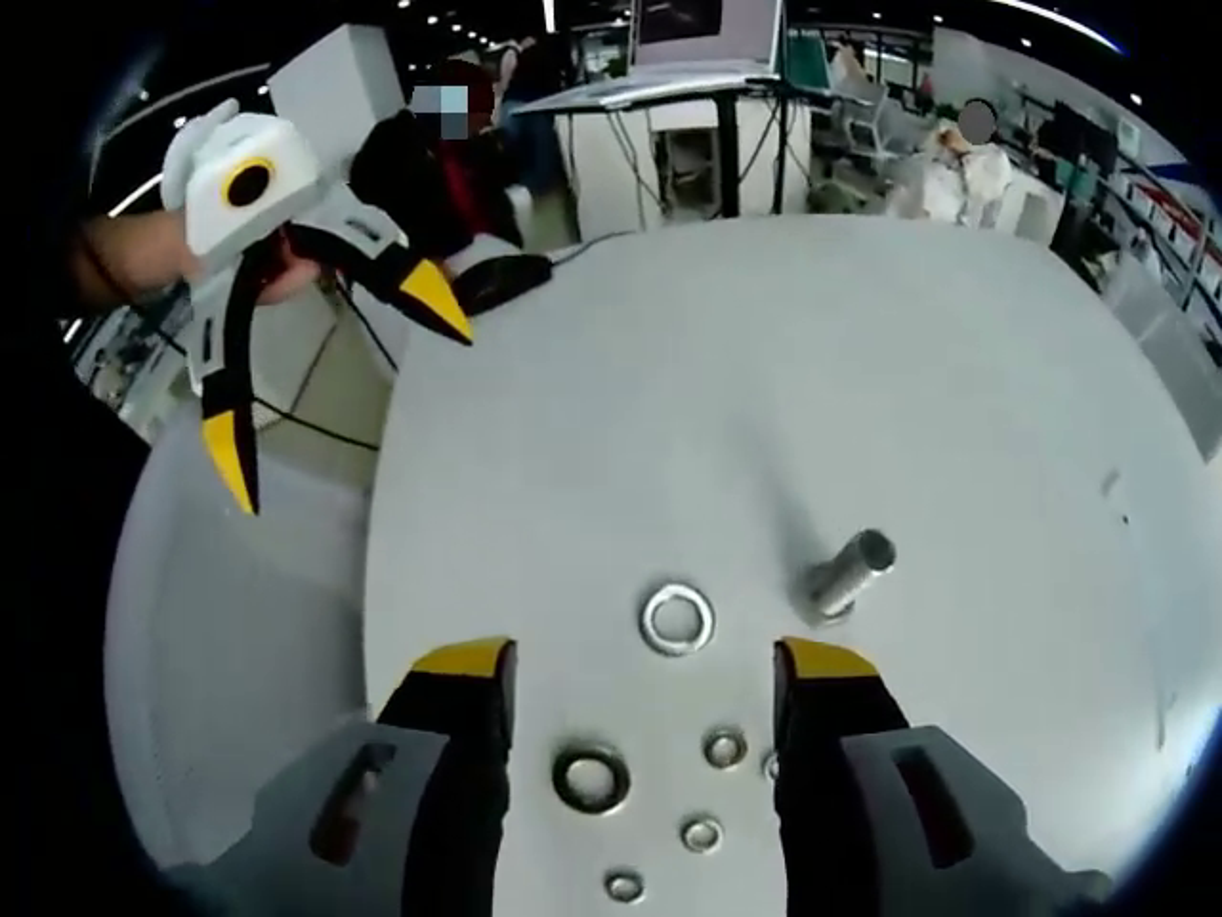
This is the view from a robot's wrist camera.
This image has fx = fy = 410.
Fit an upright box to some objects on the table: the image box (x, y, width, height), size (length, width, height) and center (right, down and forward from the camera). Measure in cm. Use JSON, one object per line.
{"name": "metal bolt", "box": [802, 529, 93, 96], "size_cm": [2.6, 1.8, 6.8], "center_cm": [9.4, 5.0, 14.3]}

